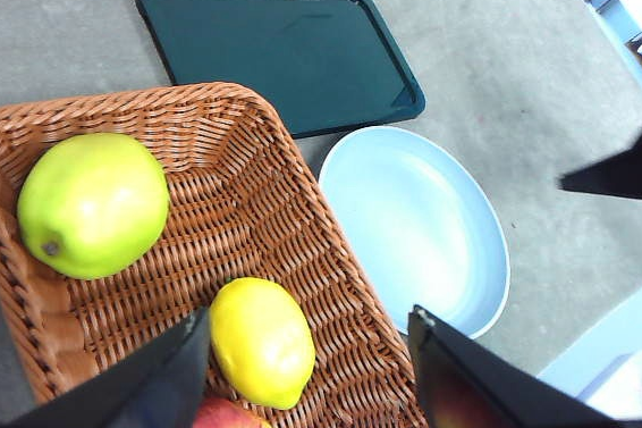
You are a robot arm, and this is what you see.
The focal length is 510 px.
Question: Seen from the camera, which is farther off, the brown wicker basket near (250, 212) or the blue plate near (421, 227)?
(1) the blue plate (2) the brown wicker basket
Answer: 1

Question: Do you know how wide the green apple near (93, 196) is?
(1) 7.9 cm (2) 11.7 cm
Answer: 1

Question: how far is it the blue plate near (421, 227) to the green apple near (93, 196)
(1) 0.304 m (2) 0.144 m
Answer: 1

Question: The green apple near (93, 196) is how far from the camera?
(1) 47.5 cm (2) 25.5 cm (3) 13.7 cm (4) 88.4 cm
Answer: 2

